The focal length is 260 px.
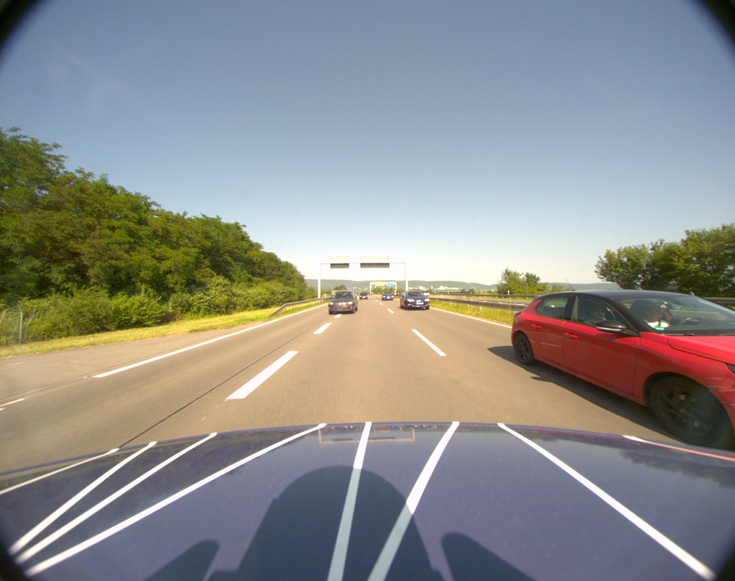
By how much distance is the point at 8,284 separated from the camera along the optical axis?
49.5 feet

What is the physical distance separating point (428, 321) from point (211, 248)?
26.4m

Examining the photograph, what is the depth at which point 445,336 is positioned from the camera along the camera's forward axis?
894 cm

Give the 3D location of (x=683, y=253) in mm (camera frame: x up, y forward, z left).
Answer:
(2955, 18954, -23116)

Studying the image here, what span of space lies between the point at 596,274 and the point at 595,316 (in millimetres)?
28184

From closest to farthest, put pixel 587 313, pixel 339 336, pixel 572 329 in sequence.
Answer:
pixel 572 329, pixel 587 313, pixel 339 336

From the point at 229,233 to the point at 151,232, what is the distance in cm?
1132

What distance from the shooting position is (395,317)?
1539cm

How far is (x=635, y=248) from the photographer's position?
23218mm

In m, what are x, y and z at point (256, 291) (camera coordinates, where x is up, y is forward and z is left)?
(0.22, 32.43, 14.12)

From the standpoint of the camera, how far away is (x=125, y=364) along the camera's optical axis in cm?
682

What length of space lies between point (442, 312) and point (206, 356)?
45.6 ft

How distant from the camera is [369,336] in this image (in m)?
9.50

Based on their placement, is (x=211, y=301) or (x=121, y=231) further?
(x=211, y=301)

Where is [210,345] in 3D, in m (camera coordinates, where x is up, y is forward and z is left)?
(-1.78, 8.83, 5.43)

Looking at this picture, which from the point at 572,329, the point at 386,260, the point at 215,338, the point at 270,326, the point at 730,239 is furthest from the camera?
the point at 386,260

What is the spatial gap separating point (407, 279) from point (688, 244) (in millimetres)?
31306

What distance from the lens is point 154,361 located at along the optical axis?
6.95 metres

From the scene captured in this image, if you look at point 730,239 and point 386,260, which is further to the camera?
point 386,260

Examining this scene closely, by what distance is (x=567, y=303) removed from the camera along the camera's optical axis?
18.0 ft

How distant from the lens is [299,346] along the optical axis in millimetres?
8111

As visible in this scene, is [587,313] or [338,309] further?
[338,309]

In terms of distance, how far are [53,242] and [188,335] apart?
15.2 meters
